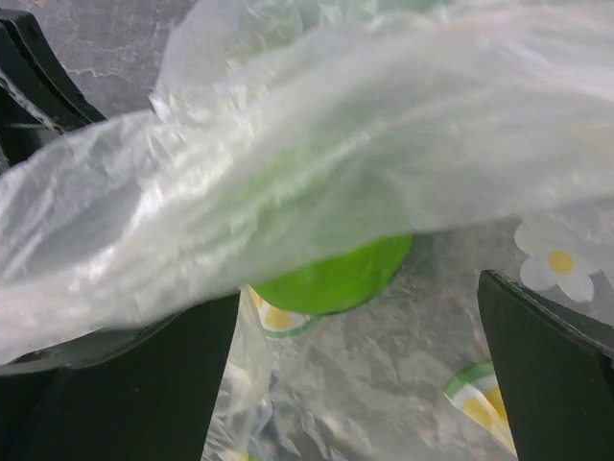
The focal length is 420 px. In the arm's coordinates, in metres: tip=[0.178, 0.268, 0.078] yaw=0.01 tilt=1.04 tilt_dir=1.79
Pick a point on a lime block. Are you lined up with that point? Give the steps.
Lime block: pixel (331, 285)
Going straight down, the gripper lands at: (381, 279)
Gap right in the image ~ -0.016 m
Gap up in the image ~ -0.003 m
Image right, in the arm's axes = (cos(yaw), sin(yaw)) = (cos(0.01), sin(0.01)) = (1.000, 0.010)
Image up, in the arm's axes = (-sin(yaw), cos(yaw)) = (-0.010, 1.000)
Move = gap right * image right + gap up * image up = -0.016 * (1.000, 0.010) + (-0.003) * (-0.010, 1.000) = (-0.016, -0.003) m
Goal = tip + move = (0.178, 0.268) + (-0.016, -0.003) = (0.162, 0.265) m
Length of the move = sqrt((-0.016)**2 + (-0.003)**2) = 0.016 m
Lined up (within 0.02 m)? 0.016 < 0.02, so yes
